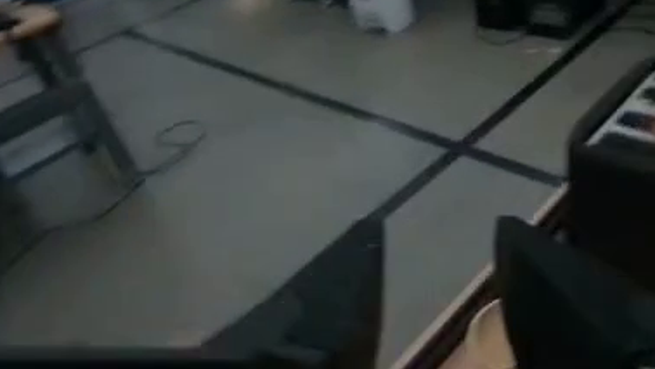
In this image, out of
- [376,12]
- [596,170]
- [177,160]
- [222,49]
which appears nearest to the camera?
[596,170]

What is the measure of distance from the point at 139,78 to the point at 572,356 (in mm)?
4187

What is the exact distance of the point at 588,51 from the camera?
8.917ft

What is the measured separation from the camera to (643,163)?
482mm

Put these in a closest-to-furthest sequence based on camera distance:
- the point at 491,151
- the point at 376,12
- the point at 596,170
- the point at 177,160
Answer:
the point at 596,170 → the point at 491,151 → the point at 177,160 → the point at 376,12

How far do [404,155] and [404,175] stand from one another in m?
0.160

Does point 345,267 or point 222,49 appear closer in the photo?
point 345,267

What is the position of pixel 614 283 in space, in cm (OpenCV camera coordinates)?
(3.9, 1.4, 7.3)

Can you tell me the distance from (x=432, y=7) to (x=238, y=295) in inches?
100.08

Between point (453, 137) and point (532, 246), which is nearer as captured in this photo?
point (532, 246)

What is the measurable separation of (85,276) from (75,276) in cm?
5.1

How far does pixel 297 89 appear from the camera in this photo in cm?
325.1

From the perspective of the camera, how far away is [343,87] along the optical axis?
10.258 ft

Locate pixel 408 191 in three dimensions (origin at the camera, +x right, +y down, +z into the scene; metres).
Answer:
(0.330, 0.027, 2.246)

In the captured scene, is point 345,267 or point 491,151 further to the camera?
point 491,151

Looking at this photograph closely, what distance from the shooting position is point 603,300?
0.224ft

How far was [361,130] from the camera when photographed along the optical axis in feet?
8.911

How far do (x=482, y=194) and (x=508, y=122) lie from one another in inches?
19.78

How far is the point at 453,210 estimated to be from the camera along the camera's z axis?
207.6 centimetres

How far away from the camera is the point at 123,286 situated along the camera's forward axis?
2269 mm

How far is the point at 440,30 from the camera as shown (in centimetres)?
340.6

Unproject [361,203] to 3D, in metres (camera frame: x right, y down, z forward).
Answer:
(0.144, 0.075, 2.274)

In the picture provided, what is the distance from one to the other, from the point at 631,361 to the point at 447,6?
12.883 ft
